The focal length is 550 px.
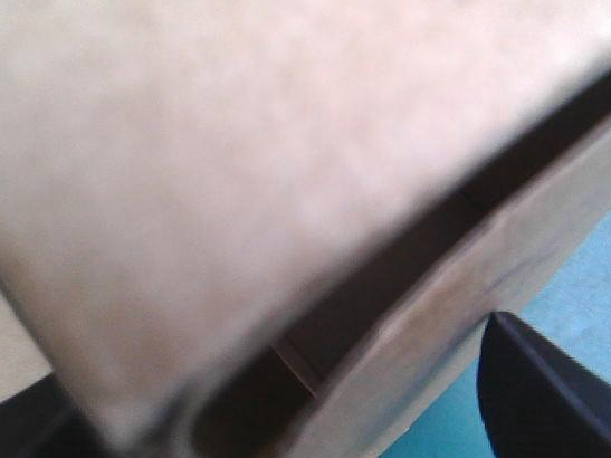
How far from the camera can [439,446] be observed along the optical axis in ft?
0.71

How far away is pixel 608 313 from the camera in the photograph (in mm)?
220

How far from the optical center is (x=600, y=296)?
22.3cm

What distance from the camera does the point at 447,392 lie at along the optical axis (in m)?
0.22

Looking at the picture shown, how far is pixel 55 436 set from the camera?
7.4cm

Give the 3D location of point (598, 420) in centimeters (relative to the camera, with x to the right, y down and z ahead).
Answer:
(4.1, 2.7, 7.9)

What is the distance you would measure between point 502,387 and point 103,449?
0.238 ft

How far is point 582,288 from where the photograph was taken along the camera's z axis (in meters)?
0.22

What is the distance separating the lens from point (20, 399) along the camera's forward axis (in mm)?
84

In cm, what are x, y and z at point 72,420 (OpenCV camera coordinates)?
(-3.2, 2.7, 8.0)

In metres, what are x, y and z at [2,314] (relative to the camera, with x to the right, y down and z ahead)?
(-0.141, 0.040, 0.267)

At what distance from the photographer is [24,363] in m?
0.26

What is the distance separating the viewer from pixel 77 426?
0.08 metres
